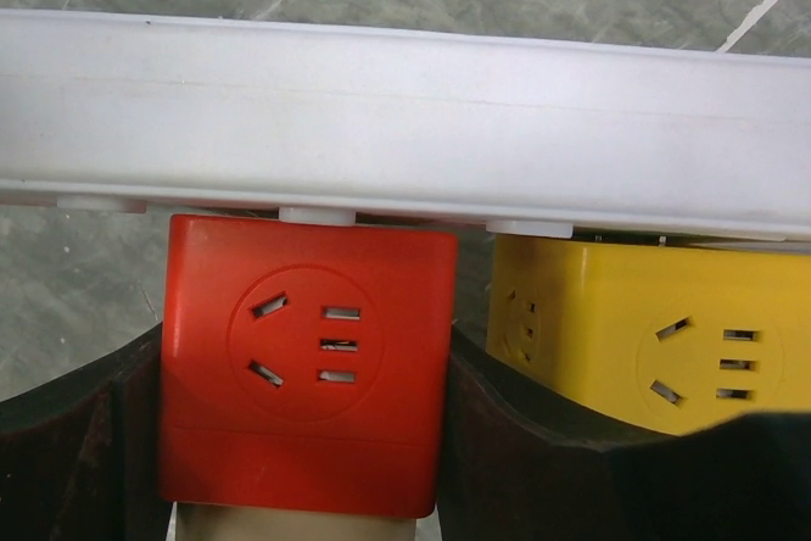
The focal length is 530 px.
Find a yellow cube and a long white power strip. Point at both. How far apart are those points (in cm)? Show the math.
Yellow cube: at (676, 336), depth ≈ 10.1 cm
Long white power strip: at (10, 106), depth ≈ 8.3 cm
Gap across the image ≈ 12.4 cm
Depth gap = 10.1 − 8.3 = 1.8 cm
Straight-line distance = √(gap across the image² + depth gap²) = √(12.4² + 1.8²) = 12.5 cm
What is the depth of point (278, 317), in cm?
10.5
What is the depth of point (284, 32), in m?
0.084
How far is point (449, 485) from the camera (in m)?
0.108
